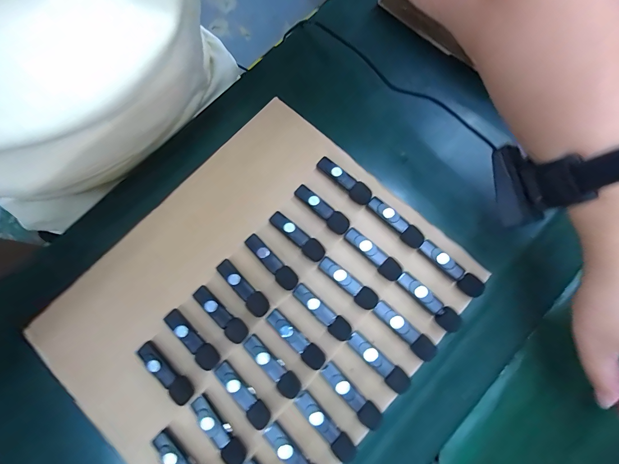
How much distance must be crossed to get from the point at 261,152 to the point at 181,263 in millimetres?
158

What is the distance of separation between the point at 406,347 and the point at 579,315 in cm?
12.9

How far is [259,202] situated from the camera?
1.190ft

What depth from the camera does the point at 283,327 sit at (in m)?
0.28

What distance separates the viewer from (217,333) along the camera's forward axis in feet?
0.97

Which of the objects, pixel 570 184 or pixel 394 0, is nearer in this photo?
pixel 570 184

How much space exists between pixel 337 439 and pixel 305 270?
15.0 centimetres

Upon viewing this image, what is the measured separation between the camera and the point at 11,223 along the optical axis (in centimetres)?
102.0

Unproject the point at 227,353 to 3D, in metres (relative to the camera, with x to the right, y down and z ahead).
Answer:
(-0.078, 0.114, 0.289)

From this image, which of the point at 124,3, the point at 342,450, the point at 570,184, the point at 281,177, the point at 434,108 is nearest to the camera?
the point at 124,3

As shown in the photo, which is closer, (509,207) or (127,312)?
(509,207)

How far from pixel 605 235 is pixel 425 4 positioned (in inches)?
7.84

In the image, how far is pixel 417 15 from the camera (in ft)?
1.16

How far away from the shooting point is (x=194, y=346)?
279mm

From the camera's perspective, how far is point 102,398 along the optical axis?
0.927 feet

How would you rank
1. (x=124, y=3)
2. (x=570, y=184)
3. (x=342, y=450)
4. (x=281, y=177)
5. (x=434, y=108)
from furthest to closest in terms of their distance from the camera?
(x=281, y=177)
(x=434, y=108)
(x=342, y=450)
(x=570, y=184)
(x=124, y=3)

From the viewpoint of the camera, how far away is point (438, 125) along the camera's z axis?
1.022 ft

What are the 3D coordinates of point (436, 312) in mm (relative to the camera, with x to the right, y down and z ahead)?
(116, 74, 282)

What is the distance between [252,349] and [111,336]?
149 mm

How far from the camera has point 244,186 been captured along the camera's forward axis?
0.37 metres

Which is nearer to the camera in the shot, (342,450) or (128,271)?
(342,450)

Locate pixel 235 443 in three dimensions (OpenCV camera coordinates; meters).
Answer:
(-0.064, 0.180, 0.262)

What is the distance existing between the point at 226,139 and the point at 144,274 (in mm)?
180
